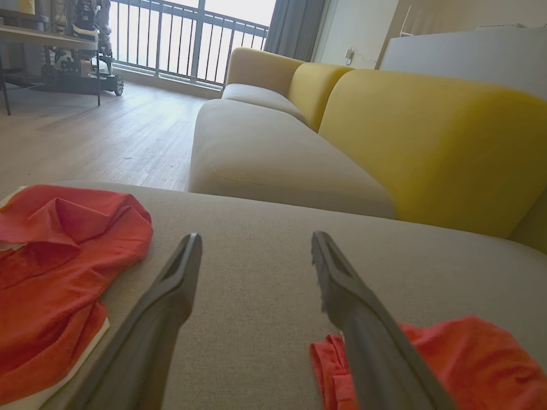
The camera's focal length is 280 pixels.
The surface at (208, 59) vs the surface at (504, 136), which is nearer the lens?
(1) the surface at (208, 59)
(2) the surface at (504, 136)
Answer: (2) the surface at (504, 136)
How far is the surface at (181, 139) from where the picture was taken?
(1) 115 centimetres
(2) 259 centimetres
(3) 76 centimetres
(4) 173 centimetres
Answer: (4) 173 centimetres
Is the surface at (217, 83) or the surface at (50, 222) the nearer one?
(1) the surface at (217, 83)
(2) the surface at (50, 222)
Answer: (2) the surface at (50, 222)
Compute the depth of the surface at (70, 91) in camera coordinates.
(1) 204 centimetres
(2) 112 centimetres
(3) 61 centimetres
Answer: (1) 204 centimetres
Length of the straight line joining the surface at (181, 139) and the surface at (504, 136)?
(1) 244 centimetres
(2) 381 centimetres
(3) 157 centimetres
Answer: (3) 157 centimetres
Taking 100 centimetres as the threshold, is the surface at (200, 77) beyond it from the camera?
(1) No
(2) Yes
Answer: (2) Yes
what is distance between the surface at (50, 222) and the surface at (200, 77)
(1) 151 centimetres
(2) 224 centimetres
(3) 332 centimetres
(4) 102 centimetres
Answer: (3) 332 centimetres
